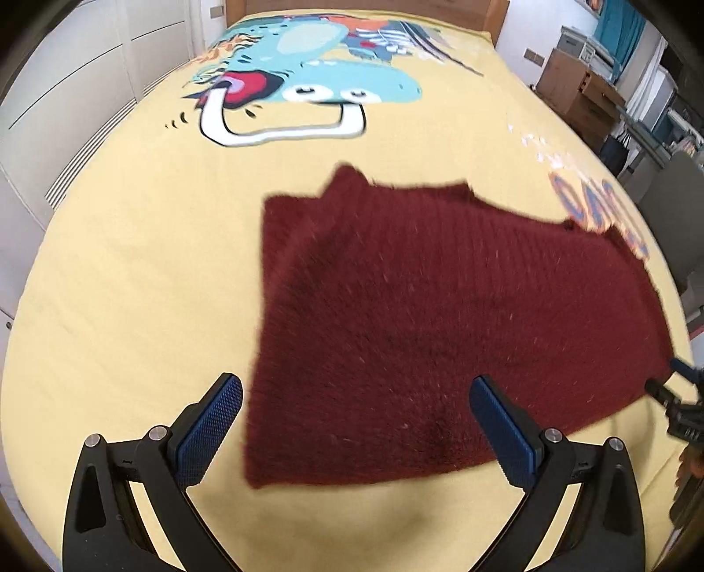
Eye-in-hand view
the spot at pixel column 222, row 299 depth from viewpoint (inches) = 7.6
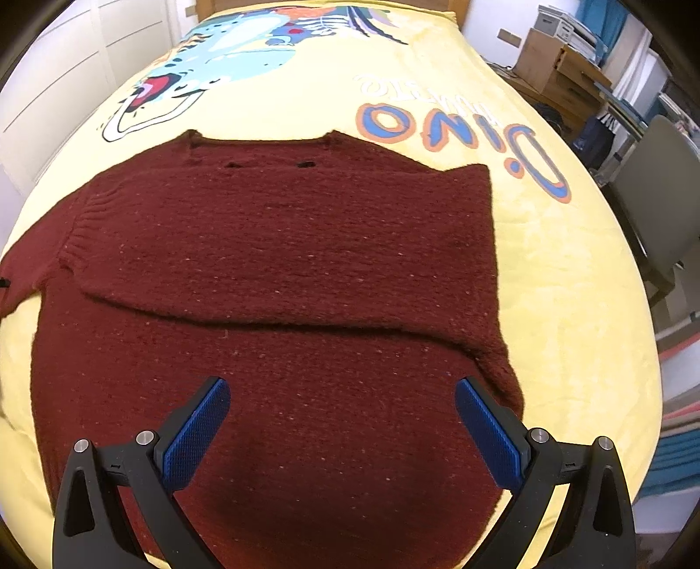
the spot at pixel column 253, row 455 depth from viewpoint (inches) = 5.9
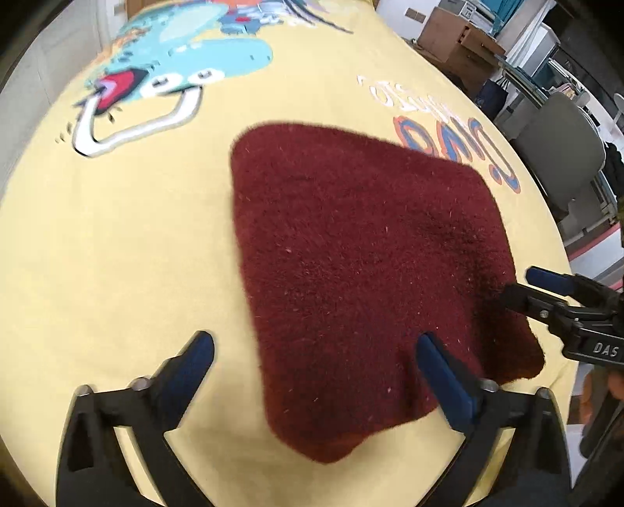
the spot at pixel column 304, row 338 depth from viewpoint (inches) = 4.8
